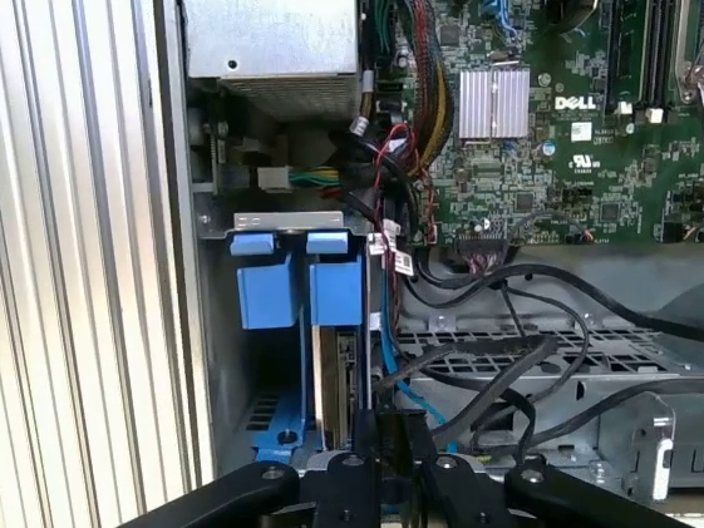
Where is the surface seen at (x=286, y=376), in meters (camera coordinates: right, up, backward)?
(-0.043, -0.075, -0.328)

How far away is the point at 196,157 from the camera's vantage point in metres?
0.20

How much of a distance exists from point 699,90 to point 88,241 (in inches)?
16.47

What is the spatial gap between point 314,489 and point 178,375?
0.29m

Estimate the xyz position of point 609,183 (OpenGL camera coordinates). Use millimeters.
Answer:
(171, 53, -331)

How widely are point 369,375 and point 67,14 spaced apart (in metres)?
0.31

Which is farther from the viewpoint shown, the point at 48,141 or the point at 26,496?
the point at 26,496

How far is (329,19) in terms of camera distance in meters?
0.18

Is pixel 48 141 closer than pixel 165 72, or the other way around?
pixel 165 72

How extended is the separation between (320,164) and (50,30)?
0.20 meters

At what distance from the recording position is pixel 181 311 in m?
0.19

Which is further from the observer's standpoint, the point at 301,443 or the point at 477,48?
the point at 477,48

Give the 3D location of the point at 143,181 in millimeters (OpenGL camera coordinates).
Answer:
(-146, 58, -349)

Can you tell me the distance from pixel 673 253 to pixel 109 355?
0.41m

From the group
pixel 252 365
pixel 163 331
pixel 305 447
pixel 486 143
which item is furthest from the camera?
pixel 163 331

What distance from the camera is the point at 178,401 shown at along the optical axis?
371 mm

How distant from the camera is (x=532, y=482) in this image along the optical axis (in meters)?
0.10

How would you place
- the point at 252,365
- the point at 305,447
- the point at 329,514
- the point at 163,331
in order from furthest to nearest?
1. the point at 163,331
2. the point at 252,365
3. the point at 305,447
4. the point at 329,514

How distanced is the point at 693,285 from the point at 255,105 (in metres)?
0.33

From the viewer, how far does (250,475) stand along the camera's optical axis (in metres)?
0.10

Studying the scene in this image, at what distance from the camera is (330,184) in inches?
10.67

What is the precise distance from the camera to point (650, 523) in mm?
83

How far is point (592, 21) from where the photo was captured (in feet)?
1.03
